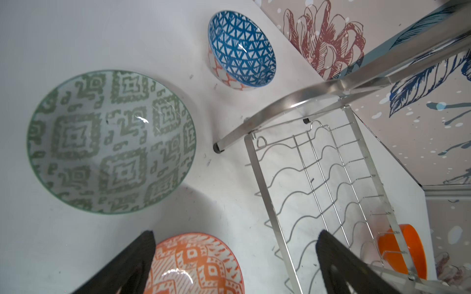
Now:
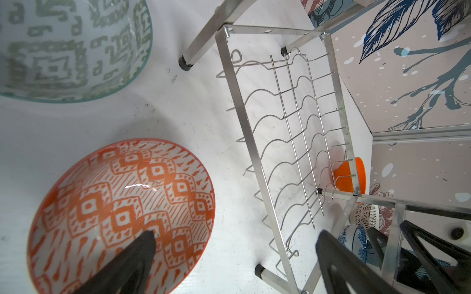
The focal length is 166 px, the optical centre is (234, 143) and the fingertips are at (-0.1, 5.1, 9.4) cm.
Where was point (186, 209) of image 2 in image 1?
out of view
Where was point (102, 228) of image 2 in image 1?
out of view
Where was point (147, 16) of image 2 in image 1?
[193, 130]
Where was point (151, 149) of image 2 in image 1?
[190, 239]
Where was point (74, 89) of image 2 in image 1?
[136, 189]
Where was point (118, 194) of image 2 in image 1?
[157, 278]
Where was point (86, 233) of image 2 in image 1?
out of view
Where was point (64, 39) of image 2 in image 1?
[134, 148]
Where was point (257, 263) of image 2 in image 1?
out of view
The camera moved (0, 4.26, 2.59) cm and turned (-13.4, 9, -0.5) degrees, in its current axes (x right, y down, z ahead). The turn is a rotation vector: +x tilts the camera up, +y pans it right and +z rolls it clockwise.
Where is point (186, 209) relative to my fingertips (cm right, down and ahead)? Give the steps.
In image 1: out of view, so can't triangulate
Depth by eye ≈ 16.7 cm
Right of the camera ≈ -4.9 cm
Down from the camera ≈ 6.2 cm
From the fingertips = (right, down, depth) - fingertips = (-4.9, 6.2, 16.7) - (-0.1, 5.1, 9.4) = (-4.8, 1.1, 7.3) cm
Between the fingers? no
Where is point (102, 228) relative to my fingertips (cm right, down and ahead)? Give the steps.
In image 1: out of view, so can't triangulate
Depth by eye ≈ 14.2 cm
Right of the camera ≈ -11.4 cm
Down from the camera ≈ 6.8 cm
From the fingertips = (right, down, depth) - fingertips = (-11.4, 6.8, 14.2) - (-0.1, 5.1, 9.4) = (-11.3, 1.7, 4.8) cm
Between the fingers? no
